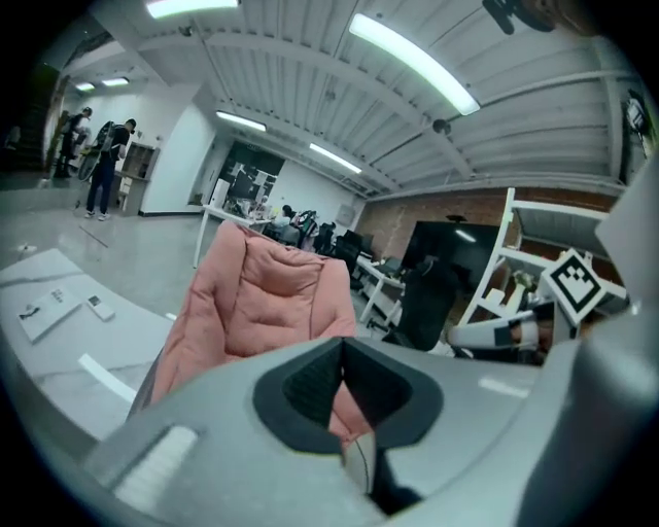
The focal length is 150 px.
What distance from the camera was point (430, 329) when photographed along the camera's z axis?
3.319 feet

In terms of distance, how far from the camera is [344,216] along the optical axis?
4.830 m

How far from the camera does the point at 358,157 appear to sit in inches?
129.37

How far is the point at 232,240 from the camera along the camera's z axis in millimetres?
542

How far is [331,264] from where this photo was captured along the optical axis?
82.4 cm

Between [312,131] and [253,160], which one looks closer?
[312,131]

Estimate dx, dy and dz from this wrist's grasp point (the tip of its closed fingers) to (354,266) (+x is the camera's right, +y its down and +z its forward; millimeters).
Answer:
(280, 4, 2530)

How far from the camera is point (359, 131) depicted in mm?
2307

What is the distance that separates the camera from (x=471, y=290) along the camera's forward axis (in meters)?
1.261

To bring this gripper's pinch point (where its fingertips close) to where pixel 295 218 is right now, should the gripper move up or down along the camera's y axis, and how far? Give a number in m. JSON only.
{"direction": "up", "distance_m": 0.747}

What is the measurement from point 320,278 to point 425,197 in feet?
10.140

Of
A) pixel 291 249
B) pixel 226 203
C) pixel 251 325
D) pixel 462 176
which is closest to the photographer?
pixel 251 325

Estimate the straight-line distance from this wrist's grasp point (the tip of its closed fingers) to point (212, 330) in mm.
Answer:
494

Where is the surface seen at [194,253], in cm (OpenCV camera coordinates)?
(-203.8, -12.8, 174.1)

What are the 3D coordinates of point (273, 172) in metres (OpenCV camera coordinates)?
(-1.981, -2.782, 4.183)

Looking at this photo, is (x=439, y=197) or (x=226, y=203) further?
(x=439, y=197)

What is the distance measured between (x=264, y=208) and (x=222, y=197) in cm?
101.5

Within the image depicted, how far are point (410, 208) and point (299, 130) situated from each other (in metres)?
3.039

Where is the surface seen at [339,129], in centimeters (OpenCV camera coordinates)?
(2.5, -257.5, 244.8)

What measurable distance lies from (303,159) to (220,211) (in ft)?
11.986

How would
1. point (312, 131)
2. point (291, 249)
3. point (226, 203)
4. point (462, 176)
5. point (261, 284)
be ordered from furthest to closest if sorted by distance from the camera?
point (312, 131)
point (462, 176)
point (226, 203)
point (291, 249)
point (261, 284)

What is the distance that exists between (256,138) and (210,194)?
2.282 metres

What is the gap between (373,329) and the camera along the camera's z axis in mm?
2099

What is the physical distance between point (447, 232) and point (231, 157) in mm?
5948

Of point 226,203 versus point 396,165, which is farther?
point 396,165

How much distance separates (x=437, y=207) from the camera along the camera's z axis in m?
2.449

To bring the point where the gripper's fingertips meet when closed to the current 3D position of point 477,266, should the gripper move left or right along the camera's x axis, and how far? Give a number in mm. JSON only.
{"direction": "right", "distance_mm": 1384}
